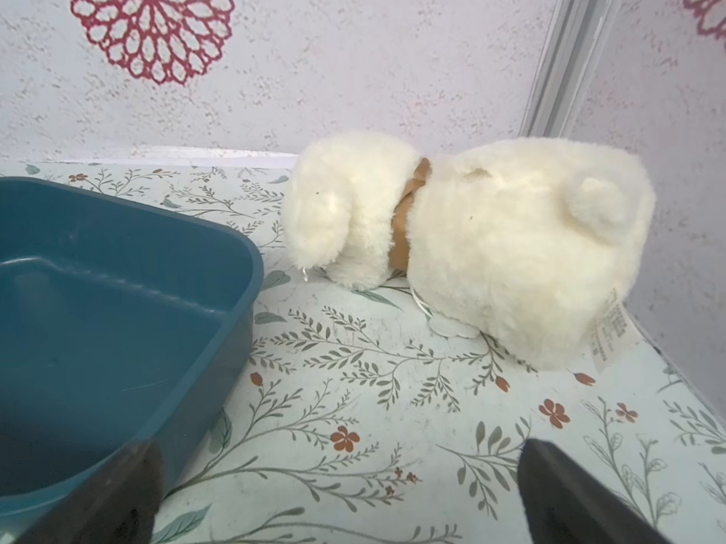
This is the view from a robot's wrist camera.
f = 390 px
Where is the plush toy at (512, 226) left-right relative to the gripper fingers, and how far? 8.5 cm right.
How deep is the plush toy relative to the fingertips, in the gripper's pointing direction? 11.7 cm.
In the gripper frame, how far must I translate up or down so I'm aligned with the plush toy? 0.8 cm up.
